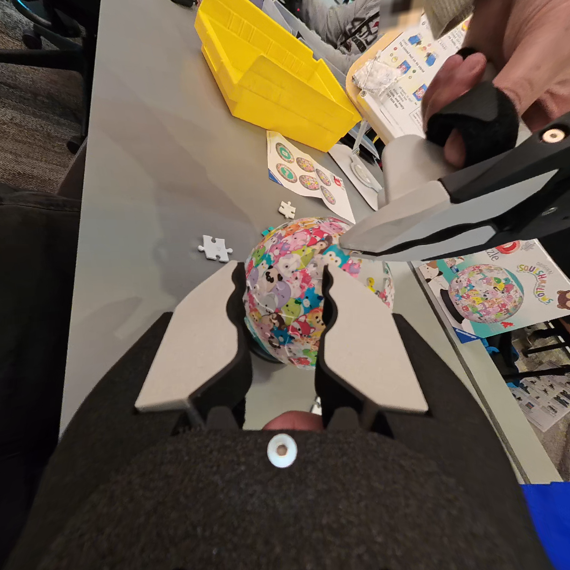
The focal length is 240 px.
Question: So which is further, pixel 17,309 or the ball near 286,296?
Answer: In terms of distance to the camera, between pixel 17,309 and the ball near 286,296 the larger belongs to pixel 17,309.

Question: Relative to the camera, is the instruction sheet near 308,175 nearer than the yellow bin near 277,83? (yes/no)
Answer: no

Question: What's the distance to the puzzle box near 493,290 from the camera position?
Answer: In this image, the depth of the puzzle box near 493,290 is roughly 0.470 metres.

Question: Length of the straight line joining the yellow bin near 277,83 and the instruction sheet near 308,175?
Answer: The yellow bin near 277,83 and the instruction sheet near 308,175 sit about 0.150 metres from each other.

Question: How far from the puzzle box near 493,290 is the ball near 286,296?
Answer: The real-world distance between the ball near 286,296 and the puzzle box near 493,290 is approximately 0.518 metres.

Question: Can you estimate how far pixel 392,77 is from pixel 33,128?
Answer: Going straight from pixel 33,128 to pixel 392,77 covers 1.284 metres.

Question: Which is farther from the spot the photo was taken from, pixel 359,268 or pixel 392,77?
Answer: From the camera's viewpoint, the farther of pixel 359,268 and pixel 392,77 is pixel 392,77.

